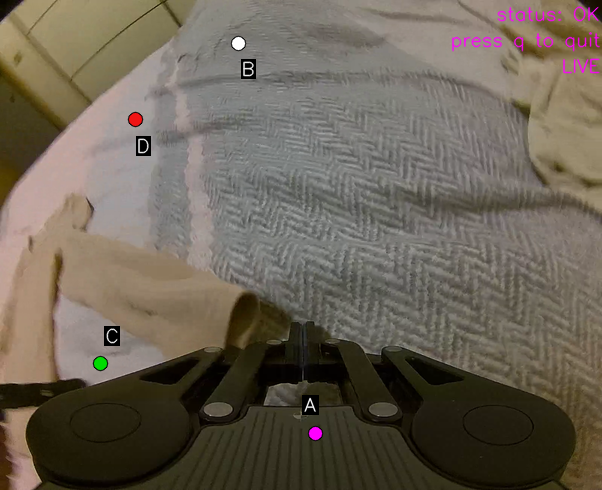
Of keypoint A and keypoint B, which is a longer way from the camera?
keypoint B
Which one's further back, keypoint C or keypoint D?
keypoint D
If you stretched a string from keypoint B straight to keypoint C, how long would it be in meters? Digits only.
0.511
